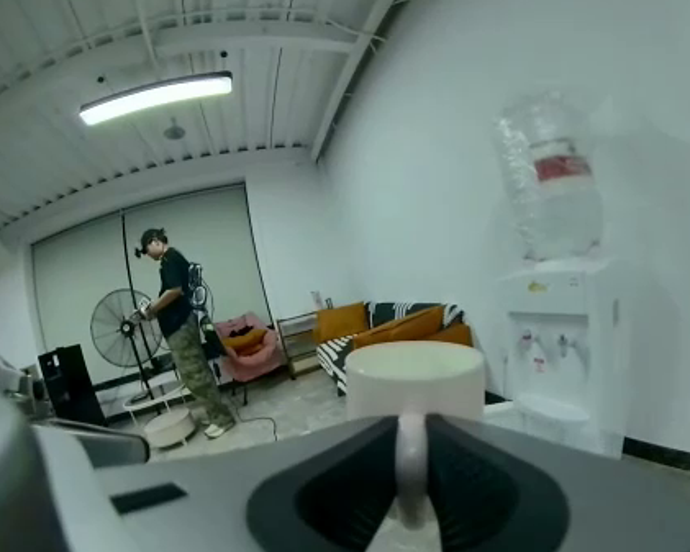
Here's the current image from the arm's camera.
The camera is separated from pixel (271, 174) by 11 feet.
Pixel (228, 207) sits 11 feet from the camera.
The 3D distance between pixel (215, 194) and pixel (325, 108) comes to 6 feet.
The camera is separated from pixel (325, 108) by 9 feet.
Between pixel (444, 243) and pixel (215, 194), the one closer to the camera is pixel (444, 243).
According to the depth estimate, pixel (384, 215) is 7 feet from the camera.
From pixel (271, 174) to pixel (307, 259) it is 4 feet.
